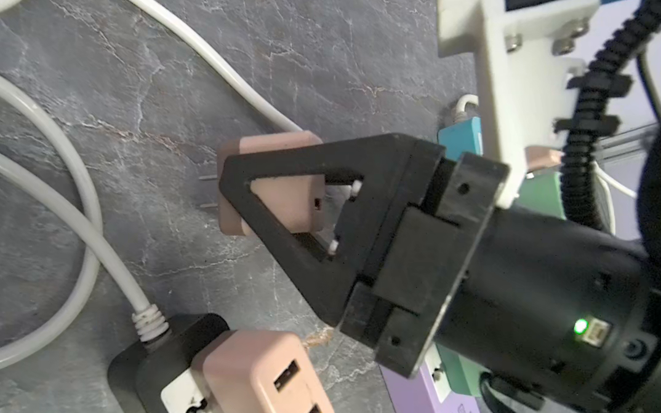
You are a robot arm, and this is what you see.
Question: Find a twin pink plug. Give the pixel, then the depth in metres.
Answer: 269,397, 0.13m

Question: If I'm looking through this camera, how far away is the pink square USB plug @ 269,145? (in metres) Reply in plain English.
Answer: The depth is 0.18m.

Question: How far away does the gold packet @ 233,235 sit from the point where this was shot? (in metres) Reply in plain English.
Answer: I'd need a view that shows the gold packet, and this one doesn't.

